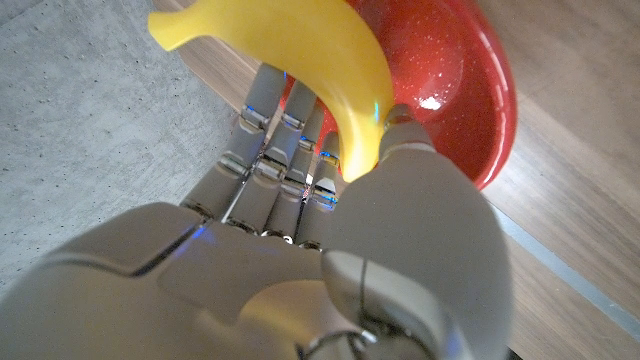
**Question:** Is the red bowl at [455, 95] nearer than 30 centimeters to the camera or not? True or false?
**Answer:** true

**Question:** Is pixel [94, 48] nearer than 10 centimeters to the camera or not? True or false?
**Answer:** false

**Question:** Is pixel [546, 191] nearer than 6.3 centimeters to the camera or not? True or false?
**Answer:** false

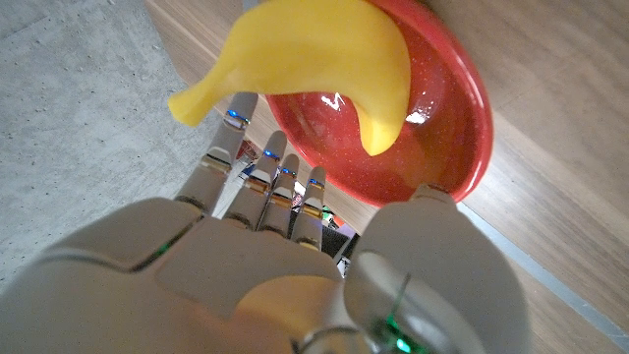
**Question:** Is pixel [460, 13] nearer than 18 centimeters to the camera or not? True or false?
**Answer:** true

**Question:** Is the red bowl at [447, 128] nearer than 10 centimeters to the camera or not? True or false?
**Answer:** false

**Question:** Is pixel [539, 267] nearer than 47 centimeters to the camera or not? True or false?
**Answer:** true

